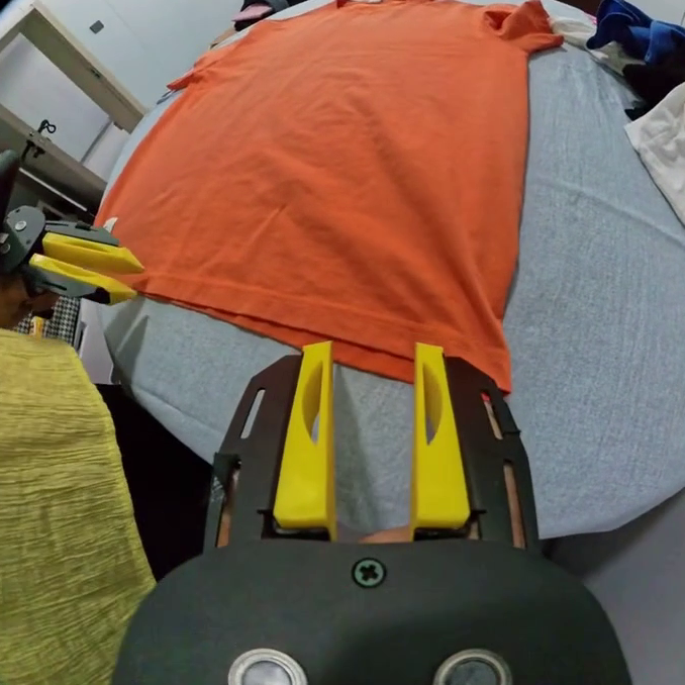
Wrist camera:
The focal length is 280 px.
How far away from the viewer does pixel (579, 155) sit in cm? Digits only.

23.2

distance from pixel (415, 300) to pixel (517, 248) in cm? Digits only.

11.6

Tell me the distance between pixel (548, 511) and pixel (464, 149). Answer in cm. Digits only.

38.8

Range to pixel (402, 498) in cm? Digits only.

21.6

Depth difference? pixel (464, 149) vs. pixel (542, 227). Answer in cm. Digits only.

3.5

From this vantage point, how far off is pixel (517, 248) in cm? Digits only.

23.0

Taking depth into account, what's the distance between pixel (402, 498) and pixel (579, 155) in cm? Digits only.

45.2

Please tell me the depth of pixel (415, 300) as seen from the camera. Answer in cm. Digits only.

24.7

